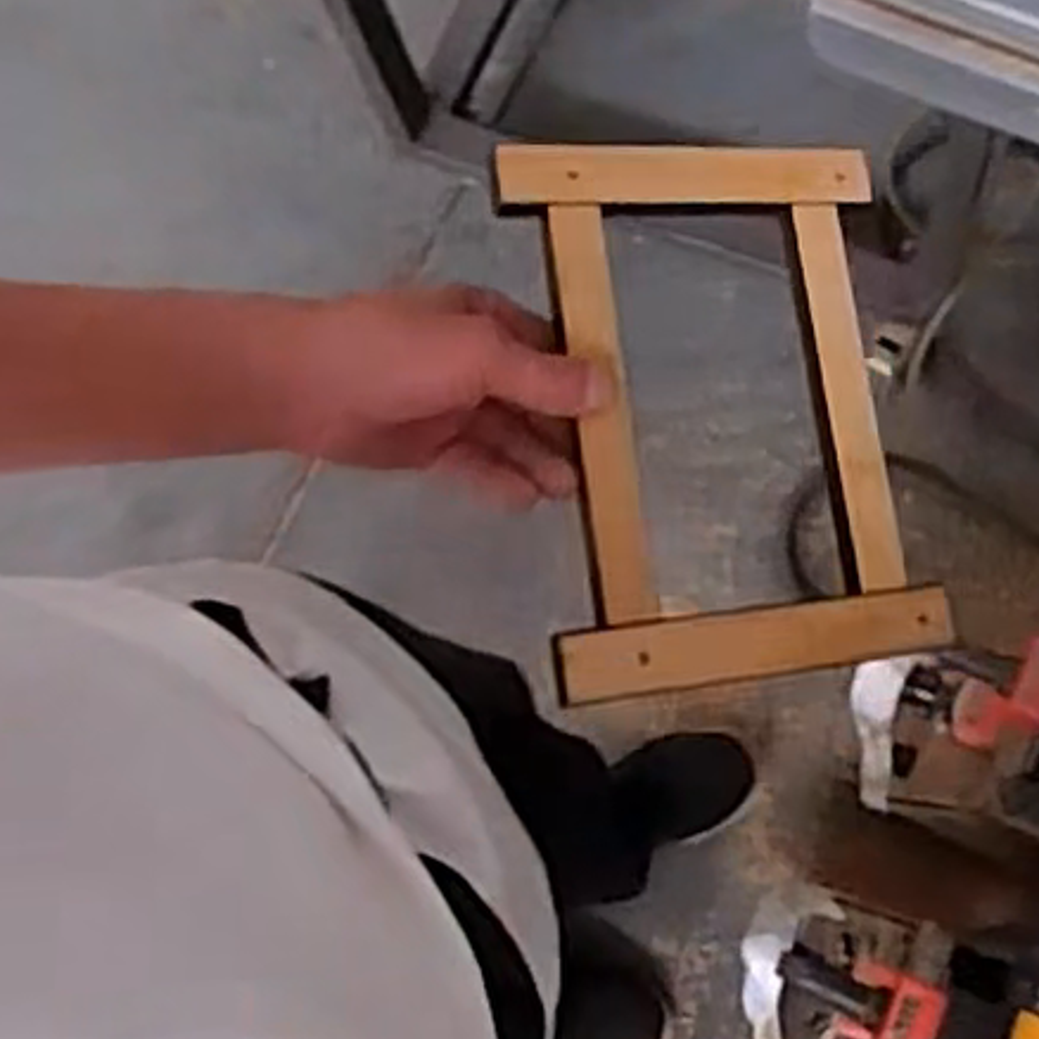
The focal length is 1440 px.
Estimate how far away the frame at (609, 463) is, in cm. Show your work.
Edge pixels: (684, 147), (753, 683)
True span: about 23.9 cm
Span in pixels = sqrt((753 - 684)^2 + (683 - 147)^2) = 540 px
Distance = focal length * true span / span in pixels = 1440 * 23.9 / 540 = 63.7 cm
